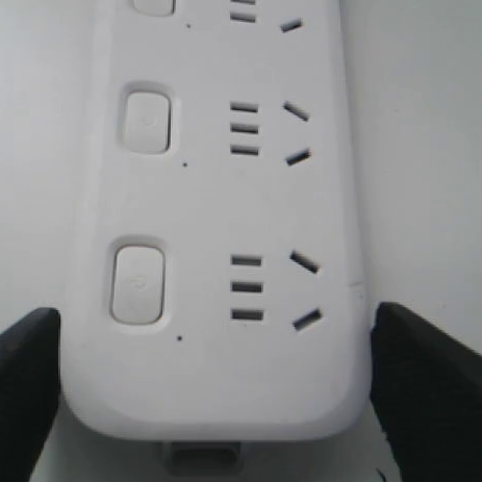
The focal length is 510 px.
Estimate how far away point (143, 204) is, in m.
0.12
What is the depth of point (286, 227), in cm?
12.6
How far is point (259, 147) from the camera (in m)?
0.13
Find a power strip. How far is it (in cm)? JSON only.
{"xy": [217, 325], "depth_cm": 11.5}
